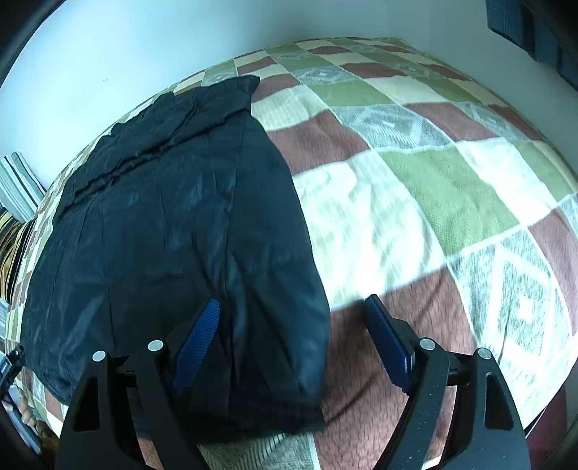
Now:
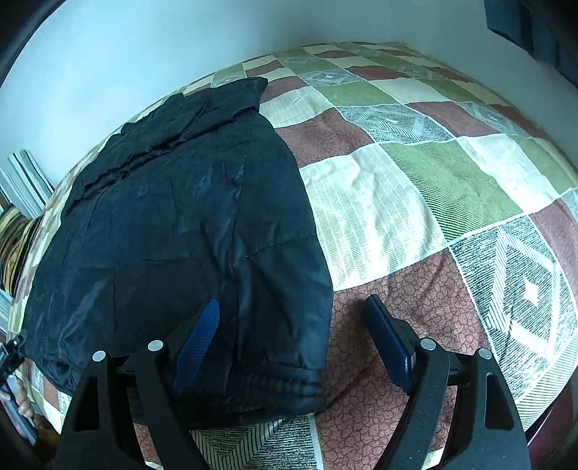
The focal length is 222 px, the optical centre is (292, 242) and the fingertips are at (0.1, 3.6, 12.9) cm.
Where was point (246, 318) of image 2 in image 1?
[243, 340]
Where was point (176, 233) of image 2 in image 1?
[168, 247]
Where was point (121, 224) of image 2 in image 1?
[113, 236]
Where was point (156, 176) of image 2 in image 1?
[146, 183]
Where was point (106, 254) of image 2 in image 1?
[100, 267]
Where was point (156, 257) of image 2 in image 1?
[149, 272]
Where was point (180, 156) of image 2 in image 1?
[170, 162]
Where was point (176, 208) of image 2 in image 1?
[167, 220]
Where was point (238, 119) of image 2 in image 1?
[230, 121]
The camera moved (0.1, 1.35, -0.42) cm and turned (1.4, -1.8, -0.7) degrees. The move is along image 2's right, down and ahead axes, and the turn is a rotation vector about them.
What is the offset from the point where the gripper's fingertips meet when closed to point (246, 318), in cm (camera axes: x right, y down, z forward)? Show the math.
Match in image 1: (243, 340)
Lens distortion: too large to triangulate
Estimated depth ~ 10.1 cm
Right of the camera ~ -2.2 cm
Down from the camera ~ 3.7 cm
From the fingertips = (right, down, depth) - fingertips = (-2.2, 3.7, 10.1) - (0.1, 3.6, 12.9) = (-2.3, 0.1, -2.8) cm
Between the fingers? maybe
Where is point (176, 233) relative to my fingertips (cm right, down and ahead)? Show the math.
Match in image 1: (168, 247)
Lens distortion: too large to triangulate
Estimated depth ~ 15.2 cm
Right of the camera ~ -8.8 cm
Down from the camera ~ -0.7 cm
From the fingertips = (right, down, depth) - fingertips = (-8.8, -0.7, 15.2) - (0.1, 3.6, 12.9) = (-8.9, -4.3, 2.3) cm
Between the fingers? no
